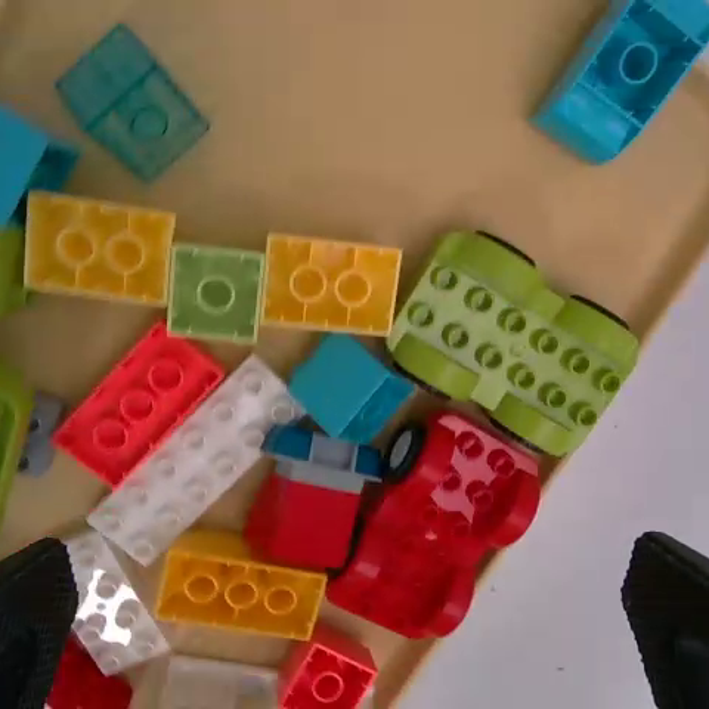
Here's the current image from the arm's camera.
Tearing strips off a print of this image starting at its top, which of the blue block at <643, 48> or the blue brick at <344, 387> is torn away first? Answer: the blue block
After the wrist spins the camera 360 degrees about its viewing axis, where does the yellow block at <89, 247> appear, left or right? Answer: left
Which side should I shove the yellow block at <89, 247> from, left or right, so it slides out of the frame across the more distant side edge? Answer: left
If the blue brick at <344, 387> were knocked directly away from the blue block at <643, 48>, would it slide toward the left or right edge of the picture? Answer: left
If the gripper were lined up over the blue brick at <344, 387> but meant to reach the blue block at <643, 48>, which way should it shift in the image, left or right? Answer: right
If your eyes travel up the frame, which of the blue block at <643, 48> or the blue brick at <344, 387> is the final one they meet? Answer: the blue block
